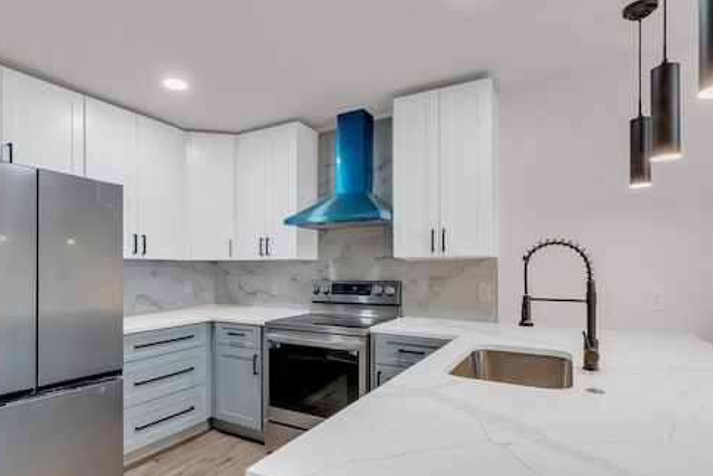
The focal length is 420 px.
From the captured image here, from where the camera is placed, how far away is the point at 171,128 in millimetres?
3159

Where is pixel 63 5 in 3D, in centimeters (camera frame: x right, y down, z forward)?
(-125, -99, 171)

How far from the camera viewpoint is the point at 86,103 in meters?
2.53

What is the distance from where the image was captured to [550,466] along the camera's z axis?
758mm

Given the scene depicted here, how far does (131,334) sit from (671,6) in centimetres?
313

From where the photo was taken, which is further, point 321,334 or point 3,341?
point 321,334

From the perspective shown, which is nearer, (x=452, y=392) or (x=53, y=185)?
(x=452, y=392)

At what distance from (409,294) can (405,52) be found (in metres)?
1.58

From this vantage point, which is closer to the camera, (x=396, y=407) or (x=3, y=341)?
(x=396, y=407)

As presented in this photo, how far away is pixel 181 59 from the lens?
2.23m

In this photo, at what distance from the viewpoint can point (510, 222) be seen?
2776 millimetres

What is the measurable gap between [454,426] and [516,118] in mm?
2341

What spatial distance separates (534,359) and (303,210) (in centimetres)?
189

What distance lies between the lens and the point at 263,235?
324 centimetres

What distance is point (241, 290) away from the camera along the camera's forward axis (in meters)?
3.67

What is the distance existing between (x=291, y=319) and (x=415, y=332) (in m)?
0.94

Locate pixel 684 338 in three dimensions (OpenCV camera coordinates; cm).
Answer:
(159, 50, 219)

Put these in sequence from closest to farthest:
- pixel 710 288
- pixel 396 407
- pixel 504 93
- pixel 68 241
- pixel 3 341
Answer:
pixel 396 407
pixel 3 341
pixel 68 241
pixel 710 288
pixel 504 93

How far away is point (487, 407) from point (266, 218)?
248 cm

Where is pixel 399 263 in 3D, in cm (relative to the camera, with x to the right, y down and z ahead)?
(30, 20, 308)

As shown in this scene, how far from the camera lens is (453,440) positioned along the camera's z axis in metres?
0.86

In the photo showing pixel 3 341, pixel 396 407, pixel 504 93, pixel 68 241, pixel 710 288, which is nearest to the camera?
pixel 396 407

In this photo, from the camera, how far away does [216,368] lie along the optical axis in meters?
2.92
